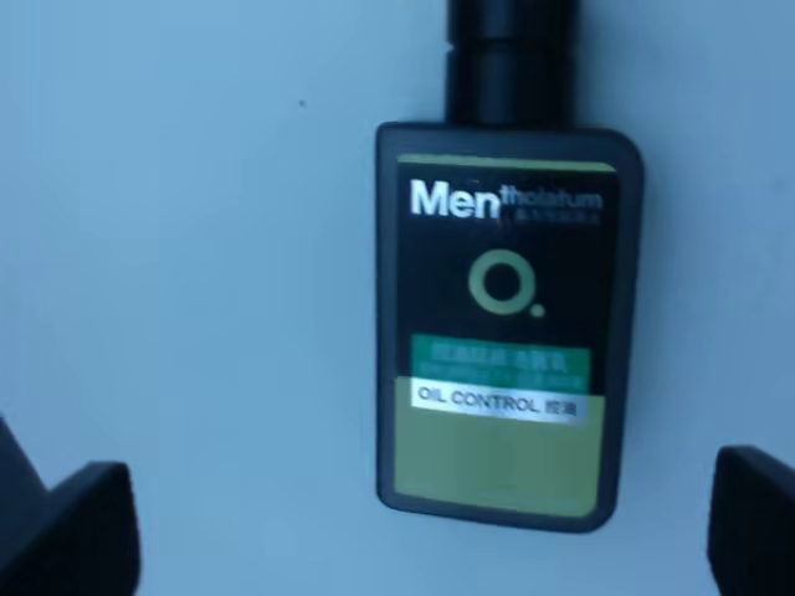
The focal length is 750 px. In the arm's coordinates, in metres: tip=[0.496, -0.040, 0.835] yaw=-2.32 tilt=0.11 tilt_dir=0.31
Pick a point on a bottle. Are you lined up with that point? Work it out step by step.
Bottle: pixel (504, 323)
Going straight down, the gripper lands at: (438, 341)
Offset right in the picture ≈ 0.016 m
Offset up in the picture ≈ 0.005 m
Picture right, in the arm's axes = (cos(yaw), sin(yaw)) = (cos(-2.32), sin(-2.32)) = (-0.681, -0.732)
Picture up, in the arm's axes = (-sin(yaw), cos(yaw)) = (0.732, -0.681)
Move = offset right * picture right + offset up * picture up = 0.016 * (-0.681, -0.732) + 0.005 * (0.732, -0.681) = (-0.007, -0.015) m
Goal = tip + move = (0.496, -0.040) + (-0.007, -0.015) = (0.489, -0.055) m
Length of the move = sqrt((-0.007)^2 + (-0.015)^2) = 0.017 m
Lined up (within 0.02 m)? 0.017 < 0.02, so yes
